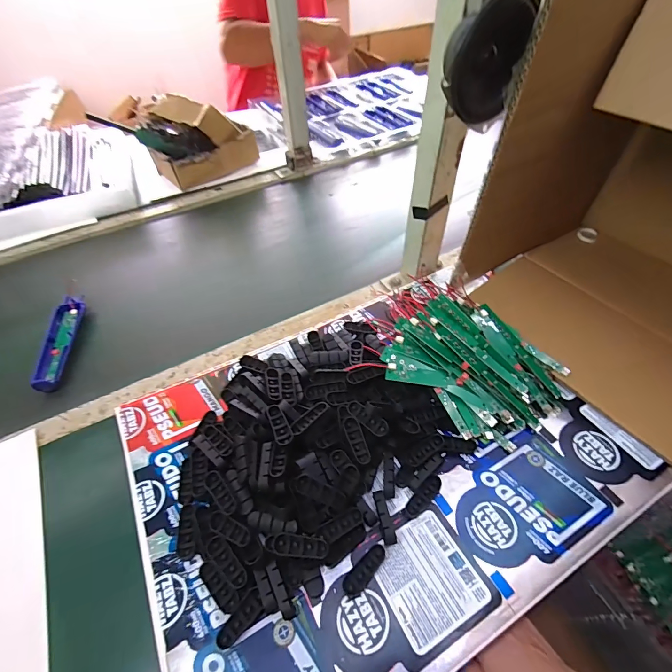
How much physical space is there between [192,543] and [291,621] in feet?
0.368

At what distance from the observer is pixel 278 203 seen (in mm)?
937

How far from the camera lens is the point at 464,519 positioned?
34.7 cm

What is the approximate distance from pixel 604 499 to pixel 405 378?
0.727 ft

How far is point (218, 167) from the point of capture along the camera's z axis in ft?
2.587

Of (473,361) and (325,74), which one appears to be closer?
(473,361)

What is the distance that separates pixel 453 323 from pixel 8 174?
858 mm

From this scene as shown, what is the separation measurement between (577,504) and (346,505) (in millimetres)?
226

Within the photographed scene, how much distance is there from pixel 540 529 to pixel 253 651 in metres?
0.272

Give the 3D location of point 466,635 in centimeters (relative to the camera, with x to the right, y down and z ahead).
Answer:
(10.4, 23.9, 28.8)

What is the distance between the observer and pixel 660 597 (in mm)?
541

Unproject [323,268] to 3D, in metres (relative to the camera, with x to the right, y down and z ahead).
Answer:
(-0.037, -0.191, 1.024)

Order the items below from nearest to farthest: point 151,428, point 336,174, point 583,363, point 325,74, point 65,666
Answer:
1. point 65,666
2. point 151,428
3. point 583,363
4. point 336,174
5. point 325,74

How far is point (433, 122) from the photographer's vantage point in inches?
16.11

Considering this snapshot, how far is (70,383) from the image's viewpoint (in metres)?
0.498

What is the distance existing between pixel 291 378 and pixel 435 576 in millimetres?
242

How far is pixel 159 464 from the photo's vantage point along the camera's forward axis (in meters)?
0.394

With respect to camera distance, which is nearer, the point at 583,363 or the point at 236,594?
the point at 236,594

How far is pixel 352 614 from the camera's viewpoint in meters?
0.303

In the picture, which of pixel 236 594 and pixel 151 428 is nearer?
pixel 236 594

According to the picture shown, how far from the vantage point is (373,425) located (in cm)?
37.5

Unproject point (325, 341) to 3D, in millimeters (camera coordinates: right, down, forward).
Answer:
(-13, 8, 474)

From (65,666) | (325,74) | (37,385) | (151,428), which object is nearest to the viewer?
(65,666)
